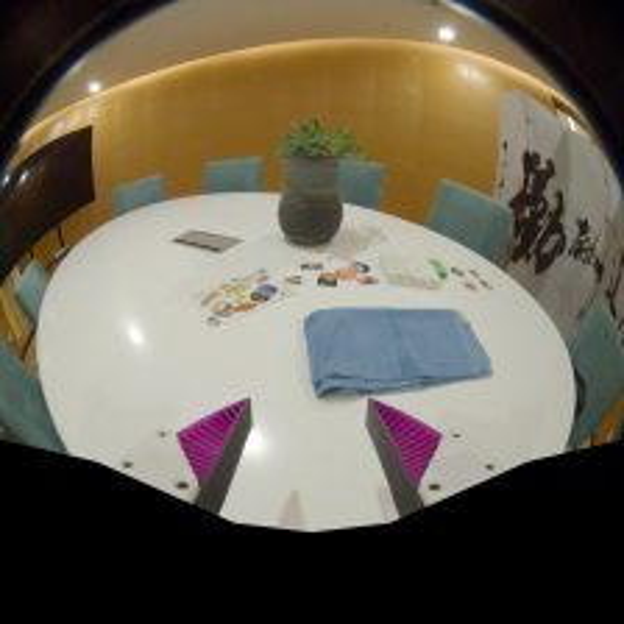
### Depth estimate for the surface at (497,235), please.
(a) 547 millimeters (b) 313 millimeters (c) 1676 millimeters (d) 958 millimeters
d

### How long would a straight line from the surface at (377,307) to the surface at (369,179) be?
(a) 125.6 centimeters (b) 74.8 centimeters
a

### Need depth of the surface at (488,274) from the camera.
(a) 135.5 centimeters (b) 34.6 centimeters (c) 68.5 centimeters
c

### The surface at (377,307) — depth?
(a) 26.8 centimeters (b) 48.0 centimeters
b

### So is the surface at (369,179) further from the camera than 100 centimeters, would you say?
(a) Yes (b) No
a

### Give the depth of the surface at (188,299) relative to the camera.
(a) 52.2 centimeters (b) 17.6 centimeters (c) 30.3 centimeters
a

